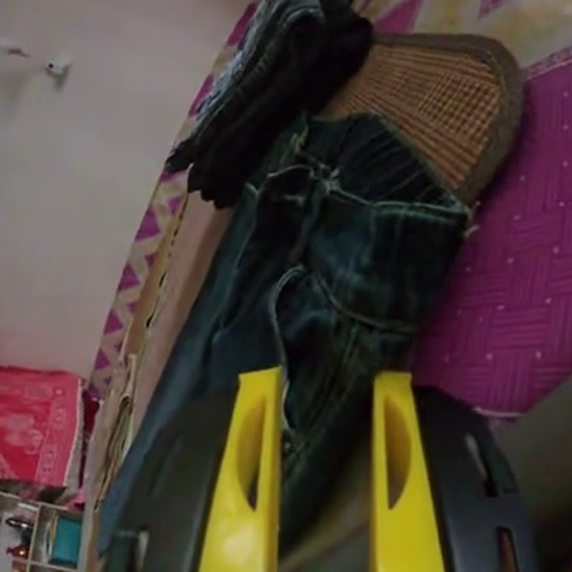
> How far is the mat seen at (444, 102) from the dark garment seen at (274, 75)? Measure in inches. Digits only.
16.2
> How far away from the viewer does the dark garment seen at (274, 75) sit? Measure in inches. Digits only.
25.6
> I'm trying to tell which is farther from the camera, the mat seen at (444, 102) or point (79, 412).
point (79, 412)
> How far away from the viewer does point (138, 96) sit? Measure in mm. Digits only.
2570
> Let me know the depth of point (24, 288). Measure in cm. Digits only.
319.3
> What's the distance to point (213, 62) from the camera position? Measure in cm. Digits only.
251.2
